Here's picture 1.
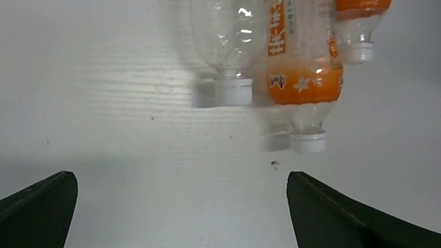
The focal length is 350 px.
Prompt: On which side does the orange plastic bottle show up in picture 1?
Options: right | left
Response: right

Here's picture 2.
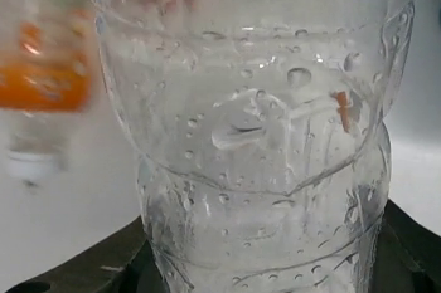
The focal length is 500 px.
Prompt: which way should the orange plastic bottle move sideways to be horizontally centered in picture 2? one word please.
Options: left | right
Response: right

